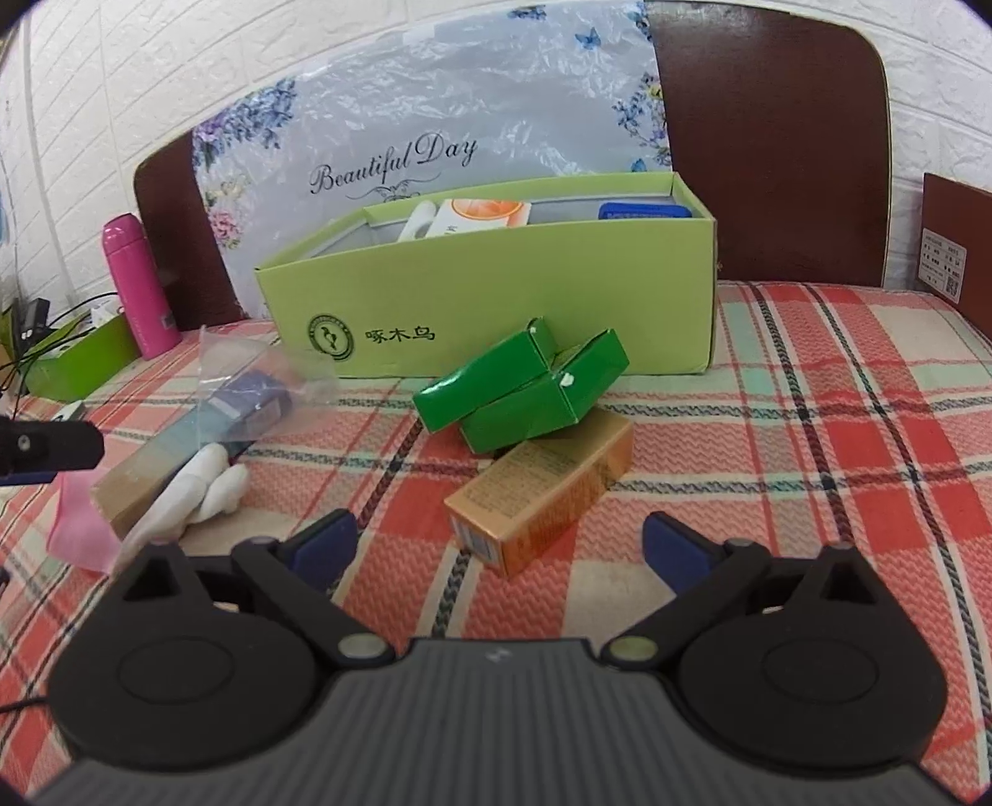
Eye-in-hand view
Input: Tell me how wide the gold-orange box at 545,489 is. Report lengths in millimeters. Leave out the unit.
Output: 39
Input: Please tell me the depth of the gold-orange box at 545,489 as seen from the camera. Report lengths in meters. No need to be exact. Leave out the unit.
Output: 0.17
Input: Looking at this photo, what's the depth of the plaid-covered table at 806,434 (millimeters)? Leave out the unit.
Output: 189
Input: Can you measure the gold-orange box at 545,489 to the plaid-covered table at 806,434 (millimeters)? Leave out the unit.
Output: 137
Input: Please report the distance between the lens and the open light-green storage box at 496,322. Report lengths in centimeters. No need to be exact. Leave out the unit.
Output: 25
